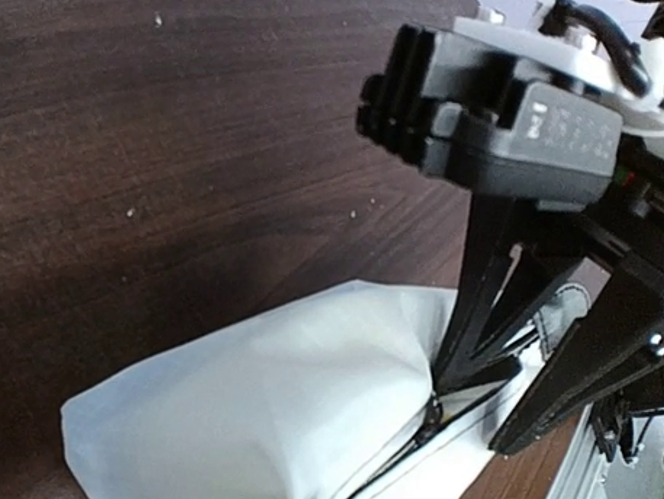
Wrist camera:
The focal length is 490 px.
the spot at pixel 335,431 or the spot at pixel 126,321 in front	The spot at pixel 335,431
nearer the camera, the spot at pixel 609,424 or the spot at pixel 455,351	The spot at pixel 455,351
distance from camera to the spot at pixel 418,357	15.0 cm
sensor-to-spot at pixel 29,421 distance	13.7 cm
